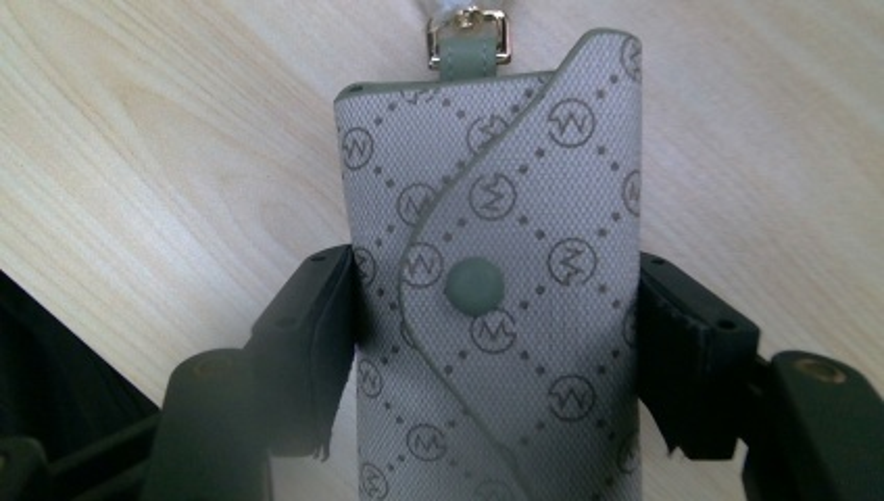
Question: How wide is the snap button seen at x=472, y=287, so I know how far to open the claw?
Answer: About 0.010 m, judging by the image.

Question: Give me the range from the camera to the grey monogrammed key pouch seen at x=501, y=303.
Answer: Around 0.080 m.

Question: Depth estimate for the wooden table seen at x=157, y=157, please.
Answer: The camera is 0.129 m from the wooden table seen at x=157, y=157.

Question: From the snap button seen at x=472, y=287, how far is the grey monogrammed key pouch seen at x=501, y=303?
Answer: About 0.006 m, straight-line.

